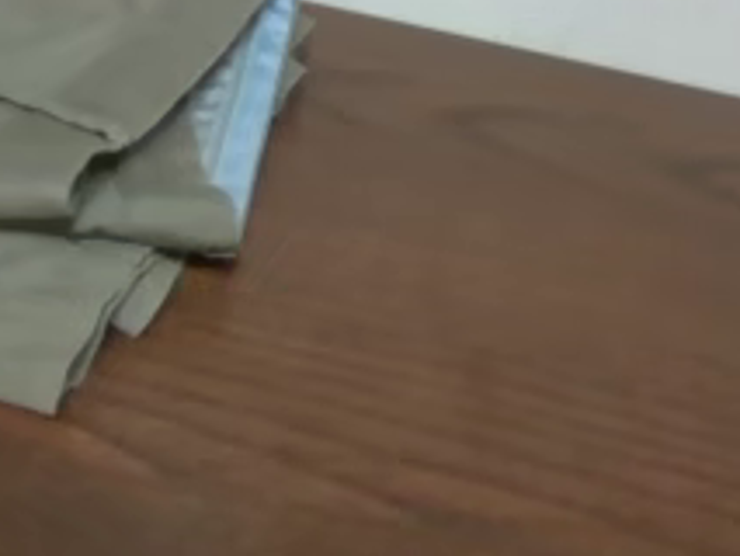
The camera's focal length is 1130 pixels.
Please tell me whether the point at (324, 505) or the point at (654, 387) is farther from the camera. point at (654, 387)
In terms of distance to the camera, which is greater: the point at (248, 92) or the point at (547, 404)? point at (248, 92)
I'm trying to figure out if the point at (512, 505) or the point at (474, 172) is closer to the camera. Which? point at (512, 505)
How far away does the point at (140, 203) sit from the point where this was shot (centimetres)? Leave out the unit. 37.5
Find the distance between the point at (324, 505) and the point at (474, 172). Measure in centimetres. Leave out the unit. 20.8
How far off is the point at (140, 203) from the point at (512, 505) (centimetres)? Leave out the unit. 15.4
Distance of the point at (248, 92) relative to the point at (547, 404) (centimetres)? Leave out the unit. 17.7
